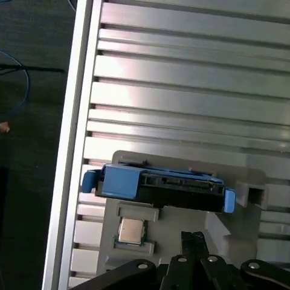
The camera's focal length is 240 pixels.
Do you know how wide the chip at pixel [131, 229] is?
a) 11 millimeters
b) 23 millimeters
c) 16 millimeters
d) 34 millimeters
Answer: d
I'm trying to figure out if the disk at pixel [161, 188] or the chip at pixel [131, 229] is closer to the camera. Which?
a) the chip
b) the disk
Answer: b
